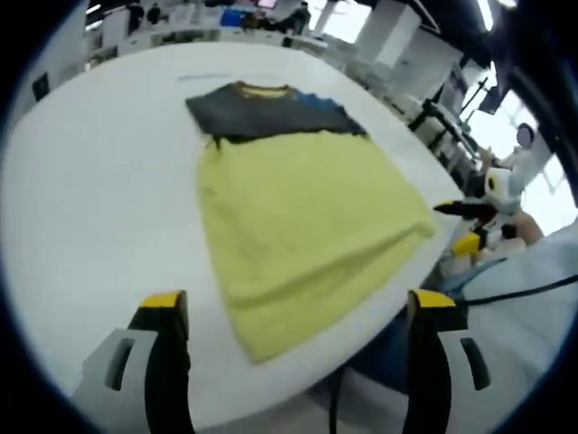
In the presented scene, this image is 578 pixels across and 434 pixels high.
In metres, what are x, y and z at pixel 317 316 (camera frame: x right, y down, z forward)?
(0.019, 0.094, 0.156)

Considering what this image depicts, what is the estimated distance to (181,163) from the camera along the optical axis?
0.632 feet

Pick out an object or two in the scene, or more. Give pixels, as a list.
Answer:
- white table [86, 182]

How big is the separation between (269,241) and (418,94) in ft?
16.181

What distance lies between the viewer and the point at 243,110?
0.894 ft

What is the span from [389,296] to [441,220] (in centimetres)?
25.3

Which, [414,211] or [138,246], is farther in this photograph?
[414,211]

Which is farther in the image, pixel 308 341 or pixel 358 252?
pixel 358 252

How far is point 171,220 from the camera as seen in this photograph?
0.511 feet

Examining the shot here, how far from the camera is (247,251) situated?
16.5 cm

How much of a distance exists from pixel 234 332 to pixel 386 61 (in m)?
4.723

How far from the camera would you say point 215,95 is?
0.931 ft

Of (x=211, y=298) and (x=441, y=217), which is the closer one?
(x=211, y=298)

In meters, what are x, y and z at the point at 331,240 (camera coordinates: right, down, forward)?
(0.038, 0.031, 0.201)

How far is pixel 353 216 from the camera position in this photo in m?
0.233

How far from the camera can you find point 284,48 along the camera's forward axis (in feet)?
2.640

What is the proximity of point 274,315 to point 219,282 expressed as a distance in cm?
5.3

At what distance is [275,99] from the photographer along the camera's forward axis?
335 millimetres
